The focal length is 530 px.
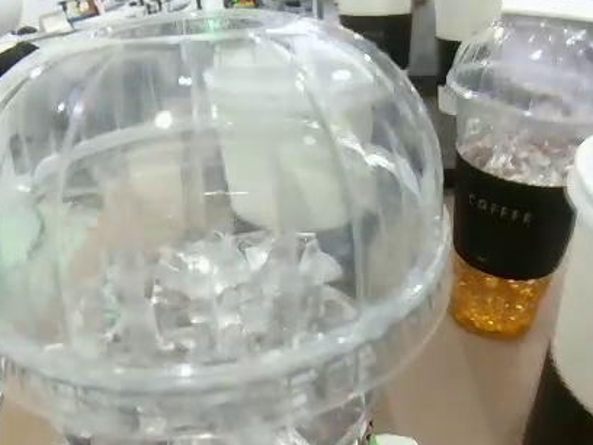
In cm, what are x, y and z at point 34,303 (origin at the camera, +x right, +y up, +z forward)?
(-4.1, -1.2, 7.5)

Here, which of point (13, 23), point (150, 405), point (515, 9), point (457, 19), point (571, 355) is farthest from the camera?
point (515, 9)

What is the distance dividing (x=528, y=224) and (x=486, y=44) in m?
0.089

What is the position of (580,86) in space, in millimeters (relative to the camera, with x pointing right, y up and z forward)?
(127, 61, 207)

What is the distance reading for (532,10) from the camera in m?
1.558

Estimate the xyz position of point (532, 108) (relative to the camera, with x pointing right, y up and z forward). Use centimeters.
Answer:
(10.3, 5.0, 21.2)

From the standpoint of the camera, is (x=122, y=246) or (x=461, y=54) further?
(x=461, y=54)

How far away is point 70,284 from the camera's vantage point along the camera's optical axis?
76 mm

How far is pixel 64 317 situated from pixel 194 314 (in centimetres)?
2.1

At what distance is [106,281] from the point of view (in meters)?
0.077

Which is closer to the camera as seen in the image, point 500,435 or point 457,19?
point 500,435

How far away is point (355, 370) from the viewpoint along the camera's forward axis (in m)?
0.081

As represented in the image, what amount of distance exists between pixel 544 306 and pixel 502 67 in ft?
0.580

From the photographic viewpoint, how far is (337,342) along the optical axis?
0.080m

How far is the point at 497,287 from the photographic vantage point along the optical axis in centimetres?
27.5

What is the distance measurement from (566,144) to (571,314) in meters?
0.098

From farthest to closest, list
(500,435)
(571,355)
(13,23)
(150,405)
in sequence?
1. (13,23)
2. (500,435)
3. (571,355)
4. (150,405)

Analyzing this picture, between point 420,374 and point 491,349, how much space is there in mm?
48

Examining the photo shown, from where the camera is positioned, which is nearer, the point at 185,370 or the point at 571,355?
the point at 185,370

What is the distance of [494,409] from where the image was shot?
0.254 meters

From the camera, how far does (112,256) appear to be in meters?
0.077

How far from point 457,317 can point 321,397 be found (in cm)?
25.6

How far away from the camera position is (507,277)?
10.51 inches
